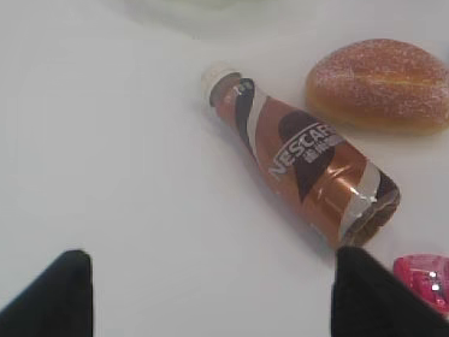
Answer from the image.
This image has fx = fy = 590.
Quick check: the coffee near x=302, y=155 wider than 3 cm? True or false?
True
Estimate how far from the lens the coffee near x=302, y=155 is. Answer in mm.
Approximately 379 mm.
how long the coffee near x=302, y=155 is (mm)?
Roughly 164 mm at its longest.
